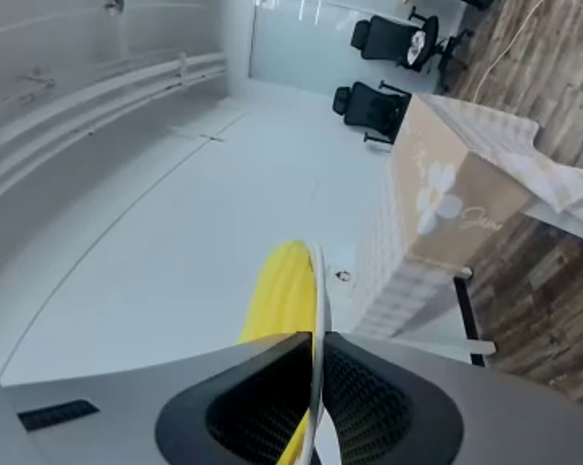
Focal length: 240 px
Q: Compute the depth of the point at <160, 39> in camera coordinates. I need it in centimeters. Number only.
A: 222.1
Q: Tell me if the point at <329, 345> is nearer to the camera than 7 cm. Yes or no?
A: No
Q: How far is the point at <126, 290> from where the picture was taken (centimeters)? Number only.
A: 106.5
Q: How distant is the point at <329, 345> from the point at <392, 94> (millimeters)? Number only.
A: 3006
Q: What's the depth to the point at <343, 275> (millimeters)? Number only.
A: 1129
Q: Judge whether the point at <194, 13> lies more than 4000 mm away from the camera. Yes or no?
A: No
